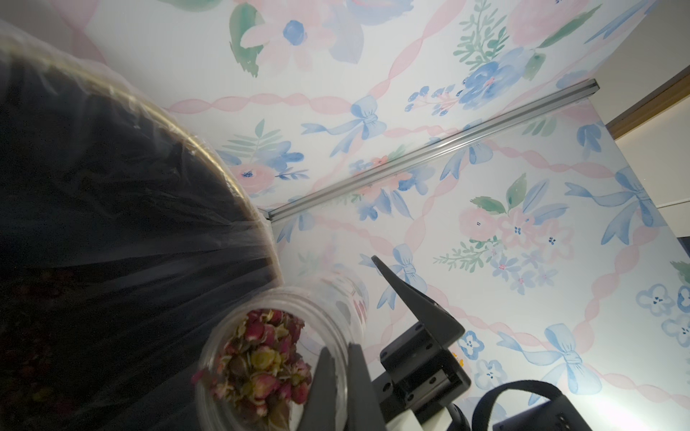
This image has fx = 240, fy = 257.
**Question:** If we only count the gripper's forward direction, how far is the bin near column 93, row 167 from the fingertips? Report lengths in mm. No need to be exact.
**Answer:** 86 millimeters

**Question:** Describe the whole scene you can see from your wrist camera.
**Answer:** A clear container of dried pink and yellowish rosebuds is held by a black gripper next to a dark, round-rimmed bin covered with a clear plastic liner. Behind them is a white surface decorated with pink and blue flowers, blue bows and pink ribbons, with a pale strip running across it. The view is tilted, so the scene appears at an angle.

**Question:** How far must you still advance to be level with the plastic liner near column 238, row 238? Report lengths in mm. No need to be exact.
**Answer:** 109 millimeters

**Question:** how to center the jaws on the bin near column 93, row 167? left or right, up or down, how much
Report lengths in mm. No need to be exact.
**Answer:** 154 millimeters left and 47 millimeters up

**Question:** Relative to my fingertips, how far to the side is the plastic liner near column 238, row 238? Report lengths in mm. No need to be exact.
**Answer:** 84 millimeters left

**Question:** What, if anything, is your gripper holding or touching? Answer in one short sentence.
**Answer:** The gripper is holding a clear container of dried rosebuds.

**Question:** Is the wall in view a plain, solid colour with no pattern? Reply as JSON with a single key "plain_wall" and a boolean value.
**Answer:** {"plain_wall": false}

